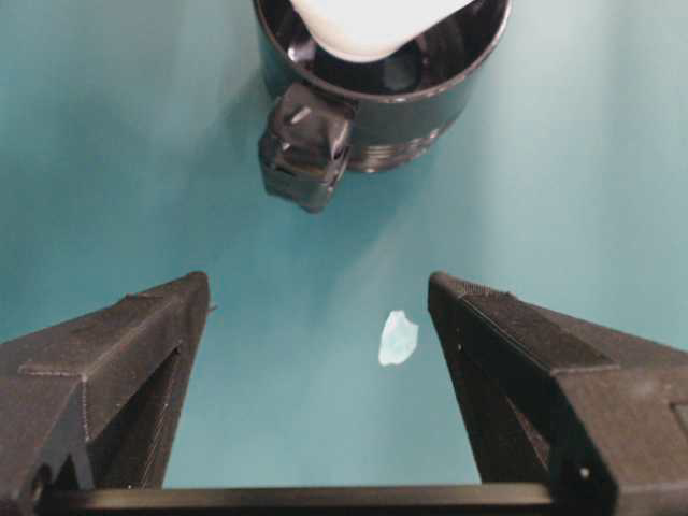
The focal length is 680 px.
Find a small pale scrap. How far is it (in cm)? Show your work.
Location: (400, 333)
Edge pixels: (396, 365), (402, 311)
Apparent span = √((402 − 396)² + (365 − 311)²) = 54 px
True span ≈ 1.9 cm
Distance = focal length × true span / apparent span = 680 × 1.9 / 54 = 23.9 cm
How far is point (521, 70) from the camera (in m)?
0.259
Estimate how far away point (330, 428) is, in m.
0.227
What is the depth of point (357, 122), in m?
0.192
